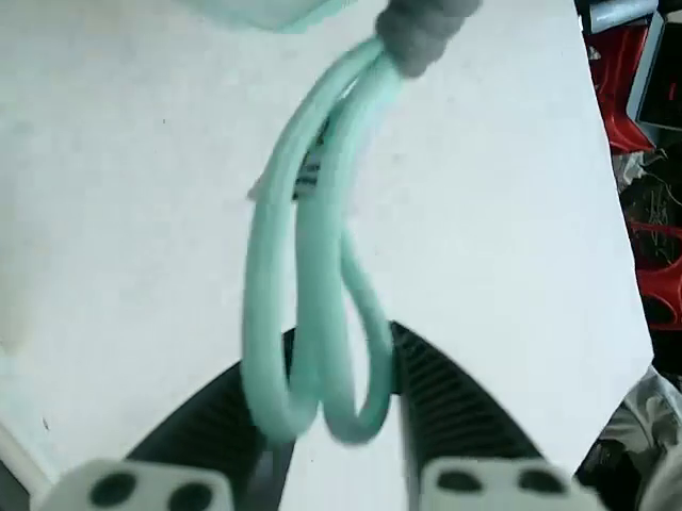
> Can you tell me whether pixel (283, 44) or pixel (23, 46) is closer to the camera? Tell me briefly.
Pixel (23, 46), I think.
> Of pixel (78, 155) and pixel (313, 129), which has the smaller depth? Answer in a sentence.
Pixel (313, 129) is closer to the camera.
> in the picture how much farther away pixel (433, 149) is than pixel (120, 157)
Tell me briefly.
Roughly 13.2 centimeters farther from the camera.
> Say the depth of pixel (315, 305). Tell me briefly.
11.1 centimeters.
